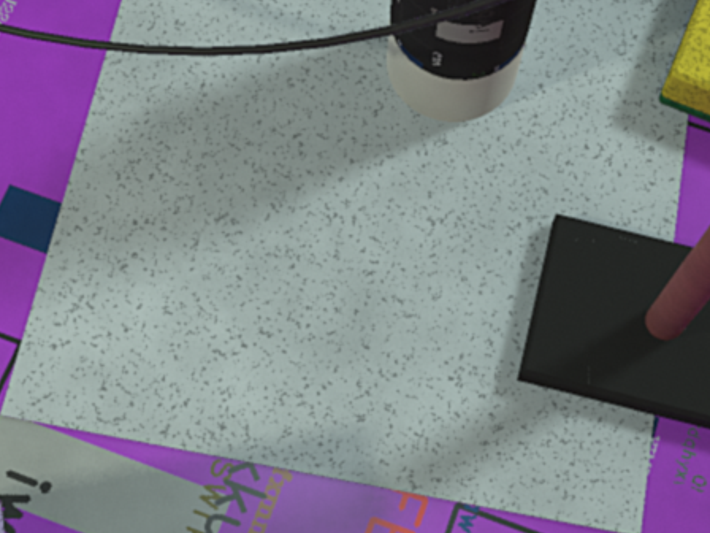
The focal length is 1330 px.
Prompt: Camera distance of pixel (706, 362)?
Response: 545 mm

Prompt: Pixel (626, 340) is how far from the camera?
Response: 547 mm

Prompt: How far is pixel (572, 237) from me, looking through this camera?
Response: 562 mm

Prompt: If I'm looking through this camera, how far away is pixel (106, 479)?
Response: 541 mm

